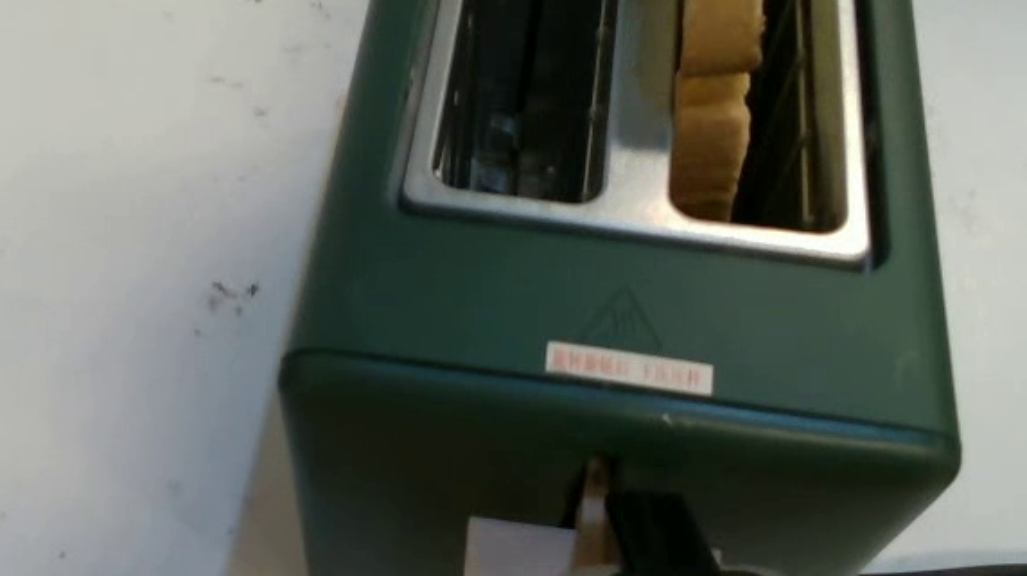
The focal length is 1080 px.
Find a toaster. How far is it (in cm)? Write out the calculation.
Pixel: (517, 318)
Endpoints: (304, 285), (935, 247)
Size in pixels = sqrt((935 - 304)**2 + (285 - 247)**2) = 632 px
Physical size ~ 12.2 cm
Distance = focal length * physical size / size in pixels = 1080 * 12.2 / 632 = 20.8 cm
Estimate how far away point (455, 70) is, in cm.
23.5
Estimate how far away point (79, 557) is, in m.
0.336
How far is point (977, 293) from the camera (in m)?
0.397
